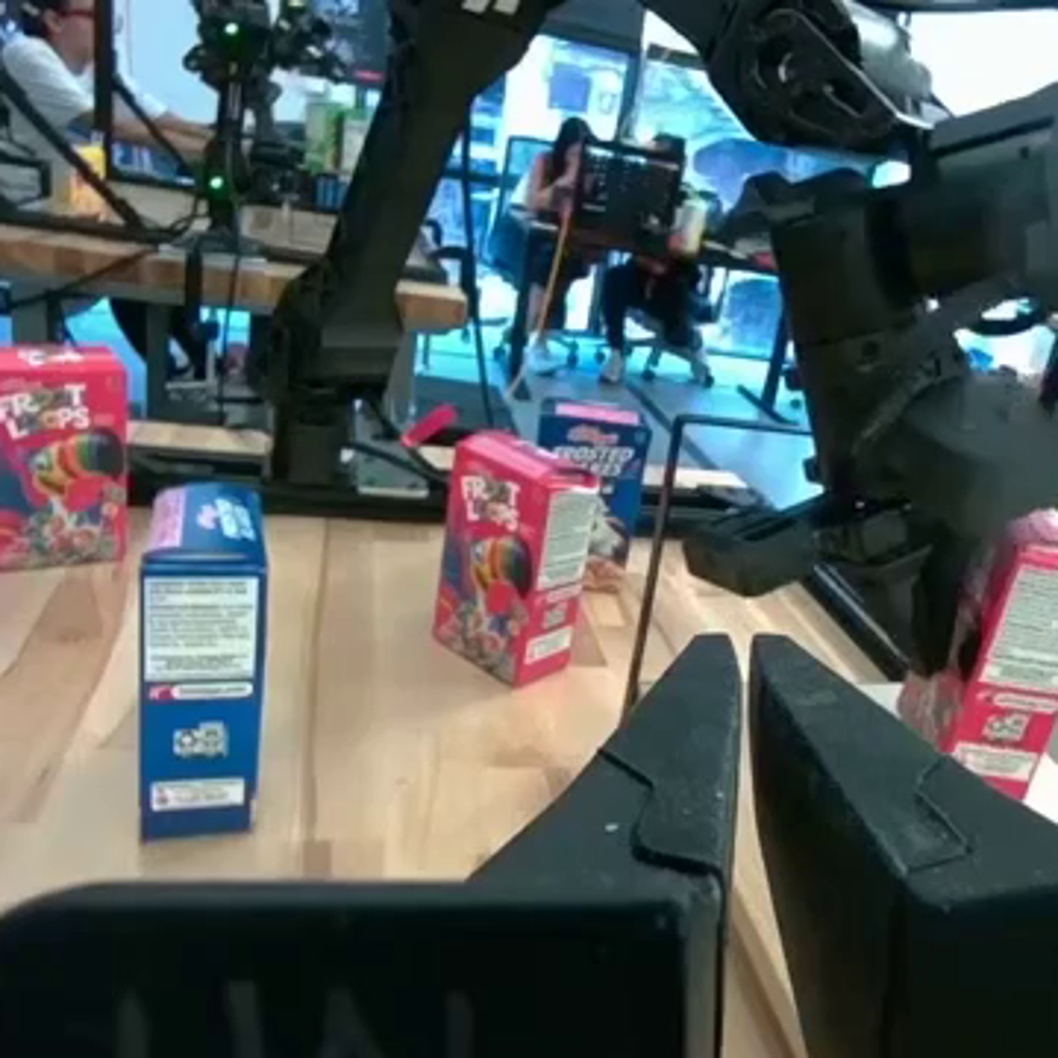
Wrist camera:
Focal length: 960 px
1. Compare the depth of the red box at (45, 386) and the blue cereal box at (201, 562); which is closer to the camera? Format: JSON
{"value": "blue cereal box"}
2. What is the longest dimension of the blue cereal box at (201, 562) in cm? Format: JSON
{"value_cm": 13.7}
